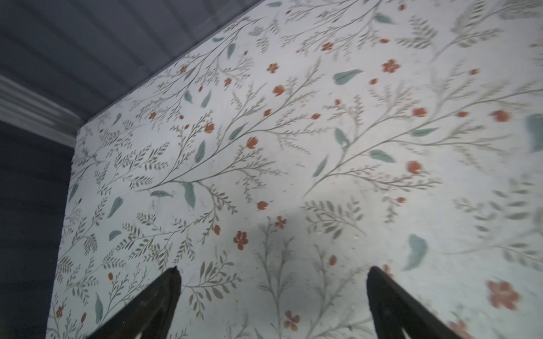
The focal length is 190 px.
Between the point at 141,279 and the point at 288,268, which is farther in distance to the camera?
the point at 141,279

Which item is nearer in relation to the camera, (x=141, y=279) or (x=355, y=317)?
(x=355, y=317)

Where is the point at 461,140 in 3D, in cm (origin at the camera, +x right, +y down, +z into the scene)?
(16.2, -2.3, 16.3)

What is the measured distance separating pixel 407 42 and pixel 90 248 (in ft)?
1.546

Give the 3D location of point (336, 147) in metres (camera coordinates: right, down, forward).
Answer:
(0.067, -0.022, 0.197)

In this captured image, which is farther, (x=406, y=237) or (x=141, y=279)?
(x=141, y=279)

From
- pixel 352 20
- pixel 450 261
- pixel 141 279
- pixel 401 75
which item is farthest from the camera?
pixel 352 20

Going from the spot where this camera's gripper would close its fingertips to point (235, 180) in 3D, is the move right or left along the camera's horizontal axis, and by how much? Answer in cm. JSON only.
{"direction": "left", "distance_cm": 4.1}

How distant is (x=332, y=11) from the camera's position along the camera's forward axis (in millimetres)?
264

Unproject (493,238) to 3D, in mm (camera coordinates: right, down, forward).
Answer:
(159, 46, 136)

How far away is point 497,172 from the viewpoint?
0.147 meters

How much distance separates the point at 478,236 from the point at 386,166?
0.250ft

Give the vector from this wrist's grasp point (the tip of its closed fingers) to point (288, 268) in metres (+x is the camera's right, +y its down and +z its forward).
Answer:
(0.016, 0.034, 0.080)

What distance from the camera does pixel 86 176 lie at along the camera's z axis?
32.8 centimetres

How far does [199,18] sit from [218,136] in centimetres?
25.0

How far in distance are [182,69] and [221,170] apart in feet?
0.715

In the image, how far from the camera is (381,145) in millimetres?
183

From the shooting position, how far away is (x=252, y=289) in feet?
0.586

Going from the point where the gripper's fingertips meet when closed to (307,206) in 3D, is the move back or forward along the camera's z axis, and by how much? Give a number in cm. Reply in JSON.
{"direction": "forward", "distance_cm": 9.3}

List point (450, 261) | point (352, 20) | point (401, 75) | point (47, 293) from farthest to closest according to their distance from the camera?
point (47, 293)
point (352, 20)
point (401, 75)
point (450, 261)

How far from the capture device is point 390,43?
21.7cm

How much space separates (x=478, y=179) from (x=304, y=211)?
140 mm

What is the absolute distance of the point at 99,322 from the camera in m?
0.222

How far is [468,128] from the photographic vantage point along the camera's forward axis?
164 millimetres

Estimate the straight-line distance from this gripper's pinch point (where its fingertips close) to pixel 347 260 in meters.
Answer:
0.096

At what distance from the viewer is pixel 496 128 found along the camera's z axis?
0.516 feet

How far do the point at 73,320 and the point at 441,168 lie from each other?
43.3 centimetres
